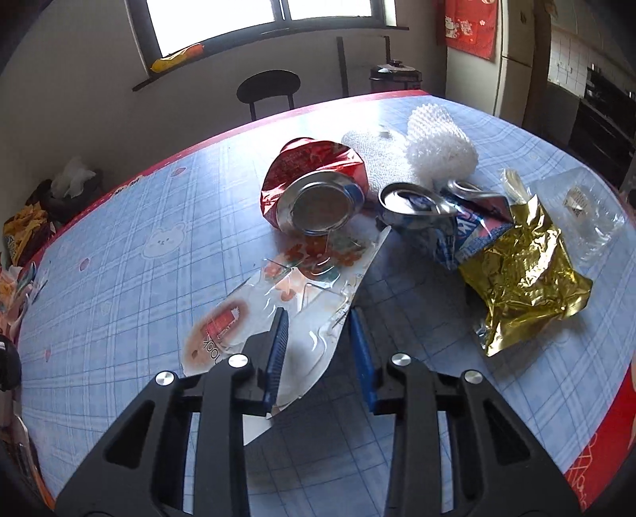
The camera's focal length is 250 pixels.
Check whether the distance from the camera to the spot at (433, 338) exceeds 250 millimeters. Return a boolean.
=> False
What's the distance to the spot at (455, 226) from the camera position? (in millimetres) Reply in plain English.
=> Its depth is about 128 millimeters.
How long would a straight line from the spot at (459, 388) to the spot at (455, 226) be? (in millimetres) Reply in plain English.
=> Estimated: 95 millimeters.
Report the depth difference of the spot at (270, 119) with respect to the spot at (164, 416). (in millimetres) Reply in plain English.
=> Approximately 367 millimeters.
Distance, the spot at (433, 338) to the spot at (164, 416)? (in millimetres) Reply in plain English.
=> approx 154 millimeters
Let me check the distance from the spot at (194, 103) to the spot at (270, 119). (in millimetres) Reply in plain English.
=> 810 millimeters
What's farther from the viewpoint: the spot at (194, 103) or the spot at (459, 388)? Reply in plain English.
=> The spot at (194, 103), it's more distant.
